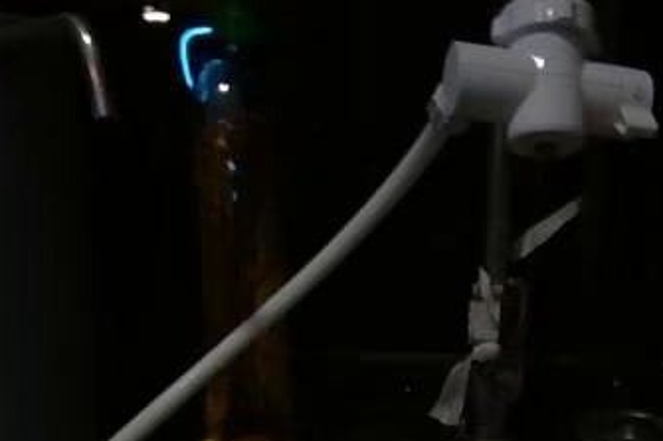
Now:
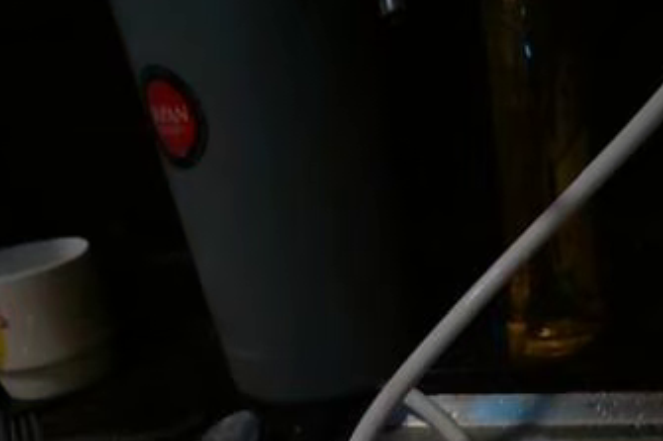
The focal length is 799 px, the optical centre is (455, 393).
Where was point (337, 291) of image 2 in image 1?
[21, 388]
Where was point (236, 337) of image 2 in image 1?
out of view
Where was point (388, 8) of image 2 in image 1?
[101, 114]
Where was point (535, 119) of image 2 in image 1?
[237, 247]
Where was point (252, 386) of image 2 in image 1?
out of view
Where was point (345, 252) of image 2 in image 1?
[34, 349]
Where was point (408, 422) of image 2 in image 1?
out of view
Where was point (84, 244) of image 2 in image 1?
out of view
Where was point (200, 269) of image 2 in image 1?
out of view
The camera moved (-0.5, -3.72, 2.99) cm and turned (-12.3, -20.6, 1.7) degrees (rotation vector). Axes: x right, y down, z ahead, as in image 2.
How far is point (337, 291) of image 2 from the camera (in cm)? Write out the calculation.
Same point in image 1: (21, 388)
Lens distortion: small
Corrected for the turn = (21, 388) rotated by (12.3, 20.6, -1.7) degrees = (337, 230)
Parallax in y = 230 - 291 = -61 px
Pixels from centre = 230 - 393 = -163 px
Depth = (focal length · move down - pixels from centre · move ahead) / parallax = (799 · (-3.72) - (-163) · 2.99) / (-61) = (-2972.28 - (-487.37)) / (-61) = -2484.91 / (-61) = 40.7 cm
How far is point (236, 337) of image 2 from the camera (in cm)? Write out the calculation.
Same point in image 1: out of view, so can't triangulate
Estimated depth ≈ 42.9 cm
